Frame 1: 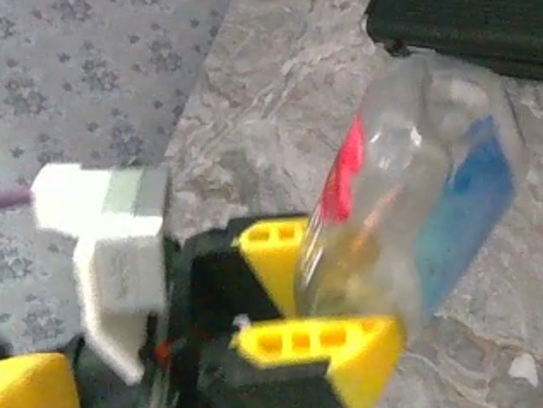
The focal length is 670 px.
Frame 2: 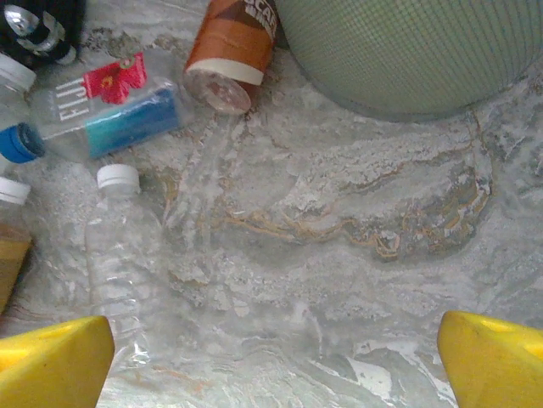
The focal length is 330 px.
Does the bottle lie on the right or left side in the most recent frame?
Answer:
Left
